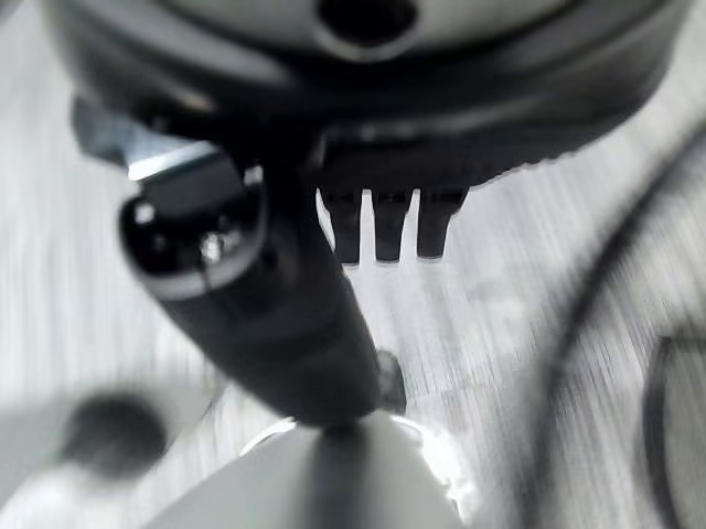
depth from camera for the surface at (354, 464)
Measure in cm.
Maybe 8.4cm.

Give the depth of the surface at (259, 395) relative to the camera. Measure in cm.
9.3cm, roughly.

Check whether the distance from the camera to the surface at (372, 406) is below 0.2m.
Yes

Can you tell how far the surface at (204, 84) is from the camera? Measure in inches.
Roughly 1.9in from the viewpoint.

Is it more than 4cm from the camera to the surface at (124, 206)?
Yes

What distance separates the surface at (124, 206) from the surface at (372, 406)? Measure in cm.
Straight line: 9.2cm.

